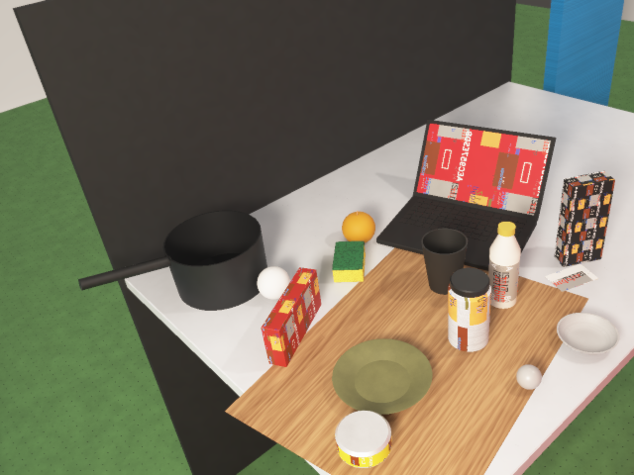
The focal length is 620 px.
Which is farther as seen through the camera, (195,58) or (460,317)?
(195,58)

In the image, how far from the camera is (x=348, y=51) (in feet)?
5.132

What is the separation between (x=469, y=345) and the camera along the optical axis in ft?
3.516

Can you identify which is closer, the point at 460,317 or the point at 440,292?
the point at 460,317

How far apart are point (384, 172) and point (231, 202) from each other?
0.422m

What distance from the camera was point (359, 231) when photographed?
4.435ft

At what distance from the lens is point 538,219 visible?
1.375 meters

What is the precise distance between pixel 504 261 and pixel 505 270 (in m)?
0.020

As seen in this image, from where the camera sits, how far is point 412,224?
1413 millimetres

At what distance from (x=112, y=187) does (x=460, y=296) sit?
2.426 ft

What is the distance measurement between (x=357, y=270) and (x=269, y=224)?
326mm

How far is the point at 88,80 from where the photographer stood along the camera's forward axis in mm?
1185

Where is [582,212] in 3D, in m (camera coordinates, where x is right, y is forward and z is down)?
(0.511, 1.174, -0.048)

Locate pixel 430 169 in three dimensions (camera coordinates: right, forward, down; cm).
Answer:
(27.4, 149.2, -16.4)

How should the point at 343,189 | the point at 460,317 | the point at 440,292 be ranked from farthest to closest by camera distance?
the point at 343,189
the point at 440,292
the point at 460,317

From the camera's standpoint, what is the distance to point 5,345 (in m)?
2.552

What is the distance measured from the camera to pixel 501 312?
1.159 meters

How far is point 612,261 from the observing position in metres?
1.241

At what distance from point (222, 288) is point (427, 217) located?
504mm

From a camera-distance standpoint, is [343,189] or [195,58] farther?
[343,189]

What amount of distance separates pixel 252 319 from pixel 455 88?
1060 mm

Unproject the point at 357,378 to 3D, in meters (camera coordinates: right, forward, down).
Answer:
(0.069, 1.064, 0.242)

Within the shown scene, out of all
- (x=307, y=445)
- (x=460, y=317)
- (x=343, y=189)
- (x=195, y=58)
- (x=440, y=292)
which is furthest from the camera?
(x=343, y=189)
